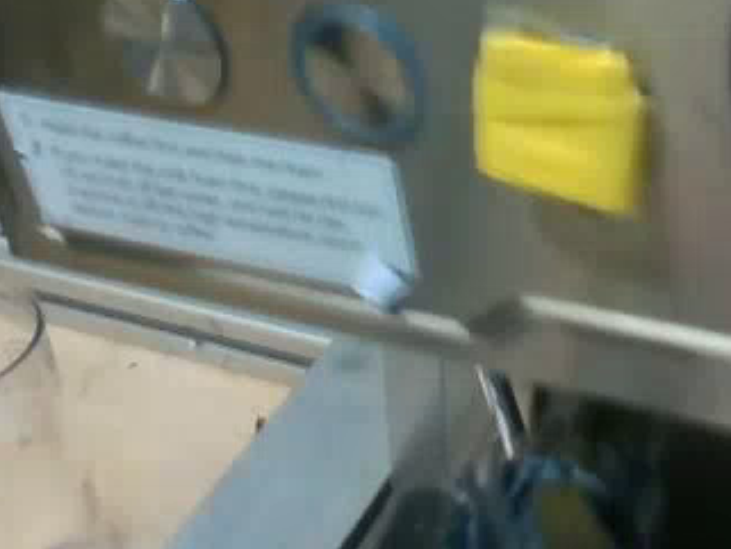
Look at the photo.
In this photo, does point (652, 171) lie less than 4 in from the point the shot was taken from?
no

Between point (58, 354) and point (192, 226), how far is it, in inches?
15.1 in

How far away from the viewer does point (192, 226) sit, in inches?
8.7 in

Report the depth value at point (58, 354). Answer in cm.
58.7 cm

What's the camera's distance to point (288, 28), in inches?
7.4 in

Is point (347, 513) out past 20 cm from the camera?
yes

